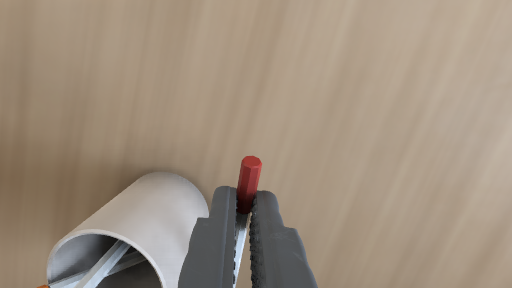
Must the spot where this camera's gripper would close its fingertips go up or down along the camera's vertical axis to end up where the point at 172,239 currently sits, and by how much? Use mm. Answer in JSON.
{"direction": "down", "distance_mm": 25}

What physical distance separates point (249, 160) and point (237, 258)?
0.07 metres

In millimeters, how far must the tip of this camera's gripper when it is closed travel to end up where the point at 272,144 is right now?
89

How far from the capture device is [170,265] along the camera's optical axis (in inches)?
8.99

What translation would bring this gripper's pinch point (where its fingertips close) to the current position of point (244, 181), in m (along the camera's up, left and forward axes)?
(0.017, -0.001, -0.017)

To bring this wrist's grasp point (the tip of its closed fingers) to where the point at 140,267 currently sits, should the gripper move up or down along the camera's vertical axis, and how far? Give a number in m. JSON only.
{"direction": "down", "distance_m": 0.060}

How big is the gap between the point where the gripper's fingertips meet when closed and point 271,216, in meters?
0.04

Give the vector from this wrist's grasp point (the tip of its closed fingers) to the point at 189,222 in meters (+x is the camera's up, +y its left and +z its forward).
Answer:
(-0.020, 0.039, 0.064)

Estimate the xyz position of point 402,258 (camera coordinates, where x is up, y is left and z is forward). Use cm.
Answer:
(-8.7, -11.2, 29.5)

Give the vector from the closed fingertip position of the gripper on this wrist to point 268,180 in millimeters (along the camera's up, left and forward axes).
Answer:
(7, -16, 88)

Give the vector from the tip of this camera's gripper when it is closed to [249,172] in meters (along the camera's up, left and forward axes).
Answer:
(0.021, -0.004, -0.021)

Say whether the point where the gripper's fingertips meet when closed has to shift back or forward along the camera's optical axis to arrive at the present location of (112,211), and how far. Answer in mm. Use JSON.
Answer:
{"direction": "forward", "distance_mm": 32}

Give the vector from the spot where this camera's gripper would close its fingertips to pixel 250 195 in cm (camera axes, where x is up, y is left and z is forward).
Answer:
(0.9, -0.4, -1.2)

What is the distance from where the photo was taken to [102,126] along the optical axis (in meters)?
0.30

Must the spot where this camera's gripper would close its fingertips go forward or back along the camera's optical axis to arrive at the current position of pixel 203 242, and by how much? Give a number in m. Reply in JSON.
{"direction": "back", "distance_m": 0.069}

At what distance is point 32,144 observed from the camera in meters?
0.32

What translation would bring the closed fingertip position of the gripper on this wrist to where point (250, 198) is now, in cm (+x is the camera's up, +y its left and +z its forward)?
(0.7, -0.4, -1.1)

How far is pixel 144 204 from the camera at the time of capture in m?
0.25
